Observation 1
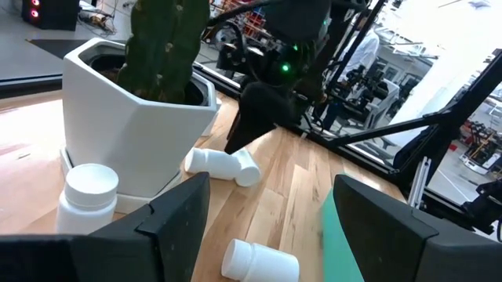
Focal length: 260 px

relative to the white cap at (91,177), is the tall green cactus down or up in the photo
Up
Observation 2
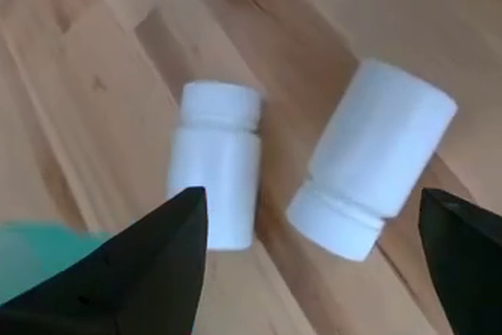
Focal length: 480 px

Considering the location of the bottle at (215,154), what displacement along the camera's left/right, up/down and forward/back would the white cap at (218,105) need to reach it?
Left by 0.1 centimeters, down by 2.1 centimeters, back by 0.3 centimeters
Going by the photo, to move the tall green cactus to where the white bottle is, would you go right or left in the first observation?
Left
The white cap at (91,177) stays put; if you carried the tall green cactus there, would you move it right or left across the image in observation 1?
Left
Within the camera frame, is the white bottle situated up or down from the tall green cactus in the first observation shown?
Down
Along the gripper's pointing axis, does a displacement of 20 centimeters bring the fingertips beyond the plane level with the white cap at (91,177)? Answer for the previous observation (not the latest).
Yep
